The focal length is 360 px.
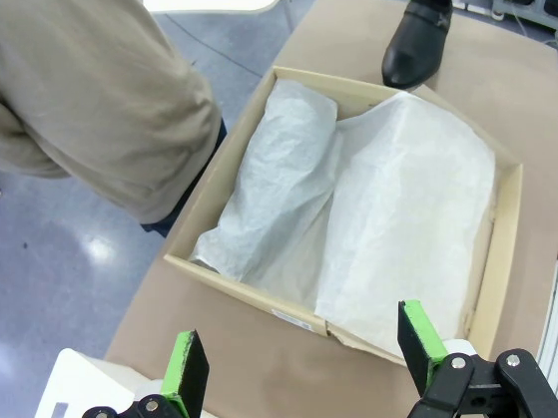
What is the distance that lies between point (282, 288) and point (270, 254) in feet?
0.171

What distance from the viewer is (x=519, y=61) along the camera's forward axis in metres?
0.608

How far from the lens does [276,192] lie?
47.1 centimetres

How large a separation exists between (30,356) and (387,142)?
6.865 feet

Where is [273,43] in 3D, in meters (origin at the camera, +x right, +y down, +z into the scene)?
(-0.032, -0.969, 1.972)

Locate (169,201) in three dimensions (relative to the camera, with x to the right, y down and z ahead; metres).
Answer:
(-0.228, -0.017, 0.729)

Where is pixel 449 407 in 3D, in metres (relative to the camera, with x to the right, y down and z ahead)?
(0.042, 0.048, 0.072)

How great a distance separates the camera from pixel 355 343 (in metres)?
0.364

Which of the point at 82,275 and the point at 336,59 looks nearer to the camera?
the point at 336,59

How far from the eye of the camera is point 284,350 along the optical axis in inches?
18.44

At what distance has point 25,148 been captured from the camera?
0.456m

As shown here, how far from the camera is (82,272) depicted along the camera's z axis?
169.8 cm

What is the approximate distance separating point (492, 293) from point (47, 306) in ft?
6.693

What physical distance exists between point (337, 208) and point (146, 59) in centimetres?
37.8

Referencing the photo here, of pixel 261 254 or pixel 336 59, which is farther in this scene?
pixel 336 59

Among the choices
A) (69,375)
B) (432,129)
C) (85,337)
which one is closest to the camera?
(69,375)

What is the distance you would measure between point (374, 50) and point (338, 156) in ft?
0.900

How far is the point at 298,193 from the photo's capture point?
1.666ft

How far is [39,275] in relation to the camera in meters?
1.750

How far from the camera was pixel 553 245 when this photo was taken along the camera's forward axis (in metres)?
0.449

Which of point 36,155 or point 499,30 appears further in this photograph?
point 499,30

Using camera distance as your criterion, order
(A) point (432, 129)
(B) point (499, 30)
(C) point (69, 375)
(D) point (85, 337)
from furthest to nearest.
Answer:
1. (D) point (85, 337)
2. (B) point (499, 30)
3. (A) point (432, 129)
4. (C) point (69, 375)

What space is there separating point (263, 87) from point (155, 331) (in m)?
0.408
